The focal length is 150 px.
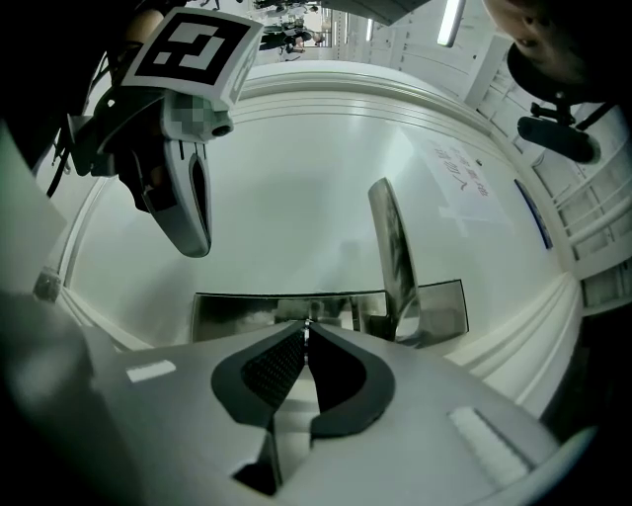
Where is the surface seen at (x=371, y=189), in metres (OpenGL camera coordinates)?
(0.051, 0.055, -0.124)

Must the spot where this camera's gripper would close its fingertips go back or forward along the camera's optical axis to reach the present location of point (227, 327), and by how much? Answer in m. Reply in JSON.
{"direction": "forward", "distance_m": 0.023}

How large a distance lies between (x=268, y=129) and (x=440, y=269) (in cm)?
42.4

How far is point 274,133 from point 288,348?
0.376 m

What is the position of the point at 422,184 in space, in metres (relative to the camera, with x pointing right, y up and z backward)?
(0.186, 0.114, -0.213)

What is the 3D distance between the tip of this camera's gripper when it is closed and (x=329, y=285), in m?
0.056

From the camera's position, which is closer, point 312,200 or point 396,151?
point 312,200

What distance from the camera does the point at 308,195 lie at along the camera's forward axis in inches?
7.92

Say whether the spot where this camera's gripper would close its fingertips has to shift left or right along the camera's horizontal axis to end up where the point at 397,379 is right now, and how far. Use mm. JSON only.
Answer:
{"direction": "right", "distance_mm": 41}

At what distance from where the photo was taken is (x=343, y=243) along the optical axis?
0.569 feet

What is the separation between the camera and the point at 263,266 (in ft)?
0.537

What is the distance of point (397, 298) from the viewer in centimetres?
8.9

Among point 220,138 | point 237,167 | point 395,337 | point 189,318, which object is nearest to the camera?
point 395,337

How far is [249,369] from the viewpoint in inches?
2.19

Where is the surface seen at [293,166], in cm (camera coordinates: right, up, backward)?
(-3.4, 13.7, -22.6)

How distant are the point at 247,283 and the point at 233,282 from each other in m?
0.017

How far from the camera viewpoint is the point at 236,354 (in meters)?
0.061

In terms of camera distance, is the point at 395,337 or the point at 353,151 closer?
the point at 395,337

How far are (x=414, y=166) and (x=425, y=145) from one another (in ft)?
0.404

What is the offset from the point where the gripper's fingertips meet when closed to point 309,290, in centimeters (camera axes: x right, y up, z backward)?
(0.2, 1.1, -4.7)

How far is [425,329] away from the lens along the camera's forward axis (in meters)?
0.128

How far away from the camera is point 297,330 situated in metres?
0.094

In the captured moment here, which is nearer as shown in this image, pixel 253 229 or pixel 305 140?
pixel 253 229

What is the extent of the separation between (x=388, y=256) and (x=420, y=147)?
341mm

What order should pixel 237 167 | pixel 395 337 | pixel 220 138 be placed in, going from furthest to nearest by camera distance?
pixel 220 138 → pixel 237 167 → pixel 395 337

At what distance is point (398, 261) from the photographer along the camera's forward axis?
0.310ft

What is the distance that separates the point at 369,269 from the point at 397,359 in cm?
10.8
